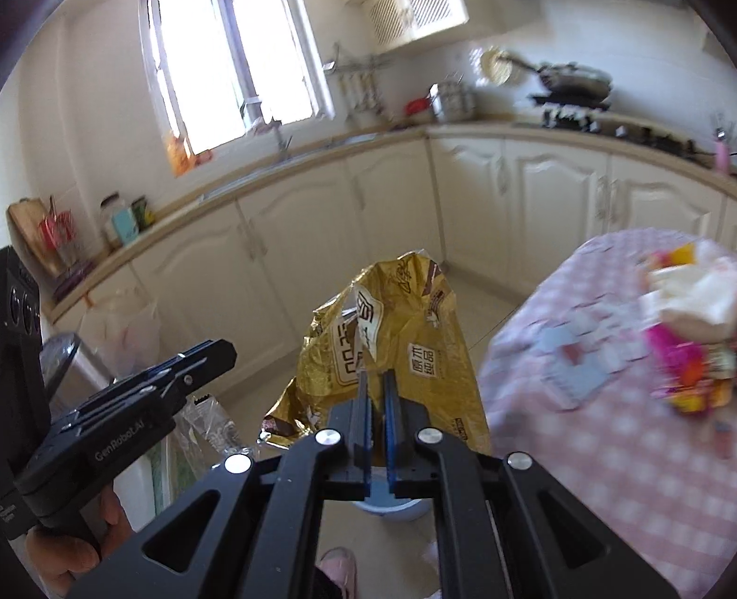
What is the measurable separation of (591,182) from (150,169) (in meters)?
1.789

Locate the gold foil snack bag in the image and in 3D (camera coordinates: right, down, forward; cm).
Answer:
[395,350], at (1.2, 2.4, 13.2)

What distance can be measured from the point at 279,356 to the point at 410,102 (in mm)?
1612

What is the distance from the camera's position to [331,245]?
1.113 metres

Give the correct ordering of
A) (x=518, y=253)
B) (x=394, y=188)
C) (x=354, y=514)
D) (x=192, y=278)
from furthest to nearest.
(x=394, y=188) > (x=518, y=253) > (x=192, y=278) > (x=354, y=514)

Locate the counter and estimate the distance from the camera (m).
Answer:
(328,155), 0.948 m

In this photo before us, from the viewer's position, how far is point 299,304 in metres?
1.136

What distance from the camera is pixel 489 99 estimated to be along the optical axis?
4.001 ft

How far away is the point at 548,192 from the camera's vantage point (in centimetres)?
78.8

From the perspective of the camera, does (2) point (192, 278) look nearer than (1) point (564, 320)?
No

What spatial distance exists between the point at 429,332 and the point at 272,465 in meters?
0.098

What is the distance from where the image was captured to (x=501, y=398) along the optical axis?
0.161 metres

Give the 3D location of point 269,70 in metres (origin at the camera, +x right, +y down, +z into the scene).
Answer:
(-0.583, -1.340, 1.219)

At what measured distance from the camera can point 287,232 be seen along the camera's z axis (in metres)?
0.990

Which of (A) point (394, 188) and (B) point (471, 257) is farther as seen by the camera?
(B) point (471, 257)

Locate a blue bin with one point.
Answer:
(390,502)

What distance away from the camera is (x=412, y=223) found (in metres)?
1.285

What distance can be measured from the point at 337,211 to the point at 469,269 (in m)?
0.713

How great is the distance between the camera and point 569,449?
0.375 feet

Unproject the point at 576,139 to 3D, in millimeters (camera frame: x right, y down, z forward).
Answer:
(607, -478, 590)

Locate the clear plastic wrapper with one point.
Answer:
(215, 425)
